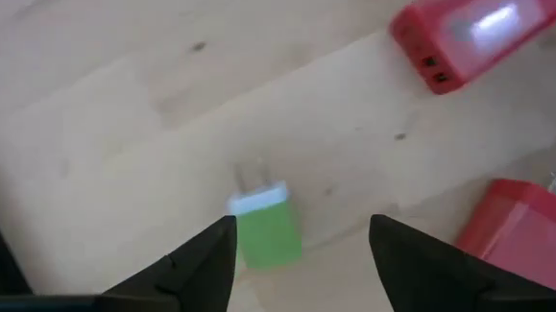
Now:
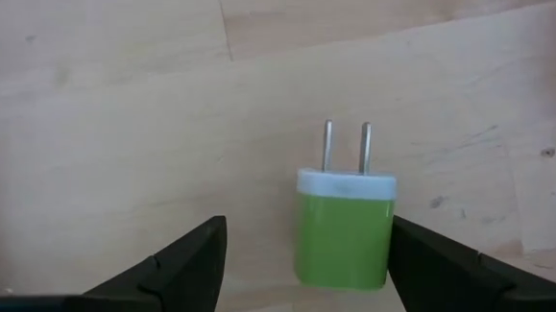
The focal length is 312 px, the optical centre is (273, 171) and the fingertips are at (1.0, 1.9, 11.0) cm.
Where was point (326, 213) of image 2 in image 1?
[251, 223]
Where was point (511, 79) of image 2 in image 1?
[361, 94]
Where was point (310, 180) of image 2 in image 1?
[234, 206]
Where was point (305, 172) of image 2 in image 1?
[231, 201]
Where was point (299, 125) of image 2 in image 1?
[221, 166]
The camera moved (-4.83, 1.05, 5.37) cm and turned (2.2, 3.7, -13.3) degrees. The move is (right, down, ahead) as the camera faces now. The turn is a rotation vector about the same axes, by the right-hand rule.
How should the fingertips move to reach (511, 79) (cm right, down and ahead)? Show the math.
Match in image 1: (361, 94)
Lens distortion: small
With the camera's turn undone = (361, 94) rotated by (-2.2, -3.7, 13.3) degrees = (353, 127)
Parallax in x = 353 - 511 = -158 px
Pixels from centre = 353 - 273 = 80 px
Depth = (focal length * move right - pixels from centre * move ahead) / parallax = (312 * (-4.83) - 80 * 5.37) / (-158) = (-1506.96 - 429.6) / (-158) = -1936.56 / (-158) = 12.3 cm
Right of the camera = (x - centre x) * depth / focal length = (511 - 273) * 12.3 / 312 = 9.4 cm
Down from the camera = (y - centre y) * depth / focal length = (79 - 171) * 12.3 / 312 = -3.6 cm
Offset = (right, down, depth) - fingertips = (9.4, -3.6, 12.3) - (1.0, 1.9, 11.0) = (8.4, -5.5, 1.3) cm
Between the fingers? no
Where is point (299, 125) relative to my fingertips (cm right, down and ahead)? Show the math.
Match in image 1: (221, 166)
Lens distortion: small
With the camera's turn undone = (221, 166) rotated by (-2.2, -3.7, 13.3) degrees = (201, 164)
Parallax in x = 201 - 299 = -98 px
Pixels from centre = 201 - 273 = -72 px
Depth = (focal length * move right - pixels from centre * move ahead) / parallax = (312 * (-4.83) - (-72) * 5.37) / (-98) = (-1506.96 - (-386.64)) / (-98) = -1120.32 / (-98) = 11.4 cm
Right of the camera = (x - centre x) * depth / focal length = (299 - 273) * 11.4 / 312 = 1.0 cm
Down from the camera = (y - centre y) * depth / focal length = (125 - 171) * 11.4 / 312 = -1.7 cm
Offset = (right, down, depth) - fingertips = (1.0, -1.7, 11.4) - (1.0, 1.9, 11.0) = (0.0, -3.6, 0.4) cm
Between the fingers? no
